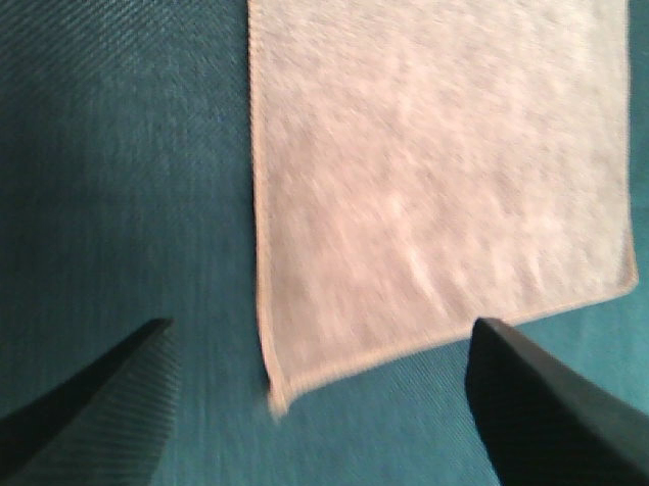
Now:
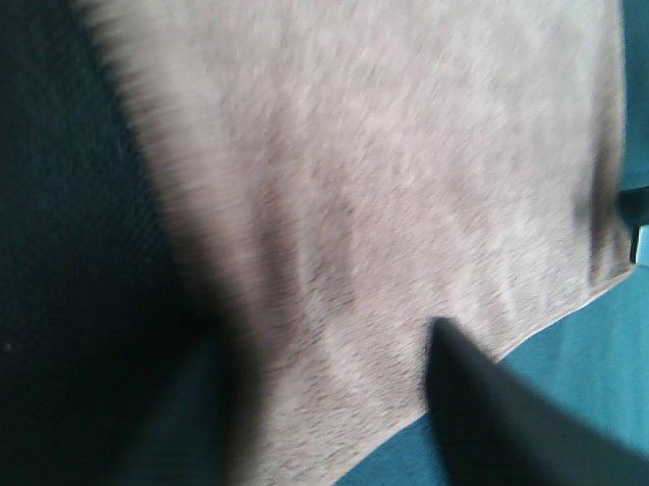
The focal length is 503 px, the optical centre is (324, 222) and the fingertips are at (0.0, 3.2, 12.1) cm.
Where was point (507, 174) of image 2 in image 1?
[538, 179]
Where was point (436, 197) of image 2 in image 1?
[485, 183]
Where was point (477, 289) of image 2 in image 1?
[514, 258]
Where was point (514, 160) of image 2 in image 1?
[543, 171]
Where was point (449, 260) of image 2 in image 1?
[494, 230]
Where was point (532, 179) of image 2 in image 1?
[558, 188]
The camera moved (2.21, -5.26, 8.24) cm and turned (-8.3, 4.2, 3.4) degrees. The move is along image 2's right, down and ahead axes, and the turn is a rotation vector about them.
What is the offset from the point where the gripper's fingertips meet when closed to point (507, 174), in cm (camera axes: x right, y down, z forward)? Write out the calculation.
Match in image 1: (538, 179)
Lens distortion: small
Corrected for the turn = (538, 179) rotated by (8.3, -4.2, -3.4) degrees = (495, 95)
Parallax in y = 95 - 174 = -79 px
Pixels from centre = 95 - 222 = -127 px
Depth = (focal length × move down - pixels from centre × move ahead) / parallax = (503 × (-5.26) - (-127) × 8.24) / (-79) = (-2645.78 - (-1046.48)) / (-79) = -1599.3 / (-79) = 20.2 cm
Right of the camera = (x - centre x) × depth / focal length = (507 - 324) × 20.2 / 503 = 7.3 cm
Down from the camera = (y - centre y) × depth / focal length = (174 - 222) × 20.2 / 503 = -1.9 cm
Offset = (right, down, depth) - fingertips = (7.3, -1.9, 20.2) - (0.0, 3.2, 12.1) = (7.3, -5.1, 8.1) cm
Between the fingers? no
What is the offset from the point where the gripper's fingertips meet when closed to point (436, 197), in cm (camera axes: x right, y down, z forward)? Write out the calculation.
Match in image 1: (485, 183)
Lens distortion: small
Corrected for the turn = (485, 183) rotated by (8.3, -4.2, -3.4) degrees = (444, 101)
Parallax in y = 101 - 197 = -96 px
Pixels from centre = 101 - 222 = -121 px
Depth = (focal length × move down - pixels from centre × move ahead) / parallax = (503 × (-5.26) - (-121) × 8.24) / (-96) = (-2645.78 - (-997.04)) / (-96) = -1648.74 / (-96) = 17.2 cm
Right of the camera = (x - centre x) × depth / focal length = (436 - 324) × 17.2 / 503 = 3.8 cm
Down from the camera = (y - centre y) × depth / focal length = (197 - 222) × 17.2 / 503 = -0.9 cm
Offset = (right, down, depth) - fingertips = (3.8, -0.9, 17.2) - (0.0, 3.2, 12.1) = (3.8, -4.1, 5.1) cm
Between the fingers? no
